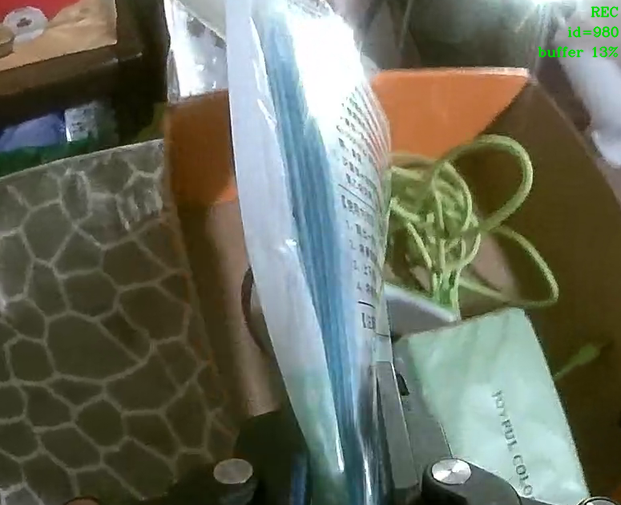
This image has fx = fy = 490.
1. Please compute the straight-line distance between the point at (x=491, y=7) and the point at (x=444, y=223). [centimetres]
37.9
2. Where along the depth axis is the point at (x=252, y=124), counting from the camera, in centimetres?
9.0
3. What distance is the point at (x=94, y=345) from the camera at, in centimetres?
24.9
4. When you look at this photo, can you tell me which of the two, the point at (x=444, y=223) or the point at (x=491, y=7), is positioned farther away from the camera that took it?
point at (x=491, y=7)
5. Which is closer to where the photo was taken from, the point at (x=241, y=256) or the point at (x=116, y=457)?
point at (x=116, y=457)
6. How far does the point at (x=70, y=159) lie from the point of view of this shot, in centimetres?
28.8
